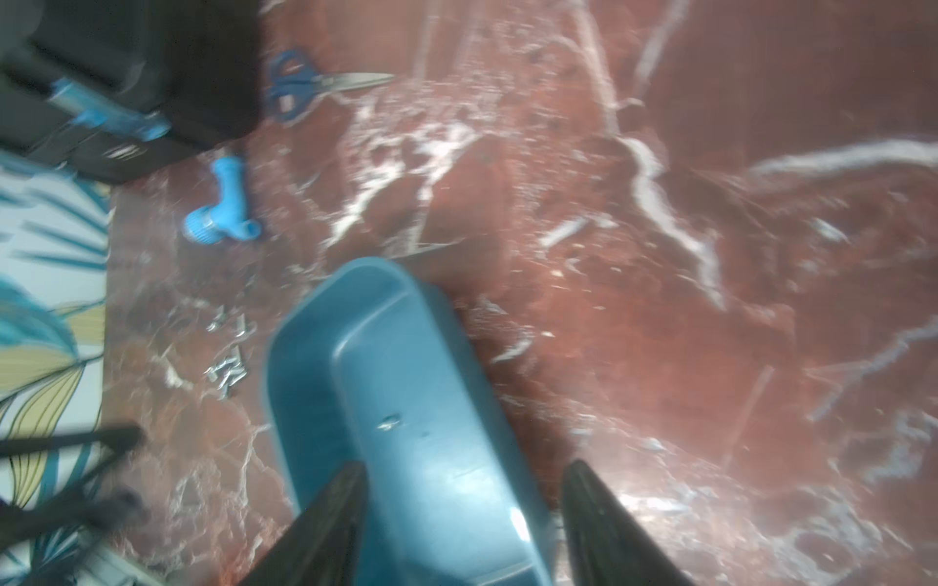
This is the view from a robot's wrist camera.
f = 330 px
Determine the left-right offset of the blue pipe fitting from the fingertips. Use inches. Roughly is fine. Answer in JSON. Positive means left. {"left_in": 11}
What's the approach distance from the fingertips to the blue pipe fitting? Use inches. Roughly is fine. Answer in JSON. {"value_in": 12}
